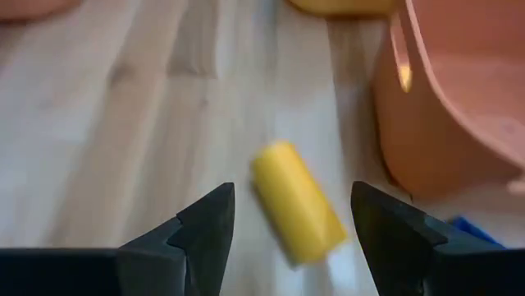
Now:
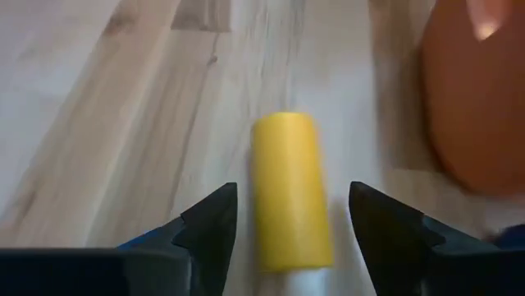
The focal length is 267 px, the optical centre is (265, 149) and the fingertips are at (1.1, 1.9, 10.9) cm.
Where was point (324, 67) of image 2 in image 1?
[295, 100]
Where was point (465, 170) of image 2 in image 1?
[407, 182]
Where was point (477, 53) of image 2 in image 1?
[405, 100]
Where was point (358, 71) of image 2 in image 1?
[322, 100]
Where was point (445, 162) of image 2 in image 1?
[394, 176]
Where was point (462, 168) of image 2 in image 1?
[405, 180]
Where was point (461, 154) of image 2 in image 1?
[402, 170]
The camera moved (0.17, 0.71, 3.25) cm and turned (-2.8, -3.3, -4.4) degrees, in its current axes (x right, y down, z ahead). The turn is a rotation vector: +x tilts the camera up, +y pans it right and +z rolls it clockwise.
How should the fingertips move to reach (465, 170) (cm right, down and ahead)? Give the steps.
Same point in image 1: (407, 182)
Lens distortion: small
Without the rotation = (407, 182) rotated by (2.8, 3.3, 4.4) degrees = (424, 181)
Disparity in x = 424 - 465 = -41 px
Pixels from centre = 424 - 265 = 159 px
Depth = (focal length * move right - pixels from centre * move ahead) / disparity = (267 * 0.17 - 159 * 3.25) / (-41) = (45.39 - 516.75) / (-41) = -471.36 / (-41) = 11.5 cm
Right of the camera = (x - centre x) * depth / focal length = (465 - 265) * 11.5 / 267 = 8.6 cm
Down from the camera = (y - centre y) * depth / focal length = (170 - 149) * 11.5 / 267 = 0.9 cm
Offset = (right, down, depth) - fingertips = (8.6, 0.9, 11.5) - (1.1, 1.9, 10.9) = (7.5, -1.0, 0.6) cm
Would closing now pinch that exact spot? no
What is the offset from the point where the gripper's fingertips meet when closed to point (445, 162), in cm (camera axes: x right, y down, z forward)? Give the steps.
Same point in image 1: (394, 176)
Lens distortion: small
Without the rotation = (394, 176) rotated by (2.8, 3.3, 4.4) degrees = (411, 174)
Disparity in x = 411 - 445 = -34 px
Pixels from centre = 411 - 265 = 146 px
Depth = (focal length * move right - pixels from centre * move ahead) / disparity = (267 * 0.17 - 146 * 3.25) / (-34) = (45.39 - 474.5) / (-34) = -429.11 / (-34) = 12.6 cm
Right of the camera = (x - centre x) * depth / focal length = (445 - 265) * 12.6 / 267 = 8.5 cm
Down from the camera = (y - centre y) * depth / focal length = (162 - 149) * 12.6 / 267 = 0.6 cm
Offset = (right, down, depth) - fingertips = (8.5, 0.6, 12.6) - (1.1, 1.9, 10.9) = (7.4, -1.3, 1.7) cm
Would closing now pinch that exact spot? no
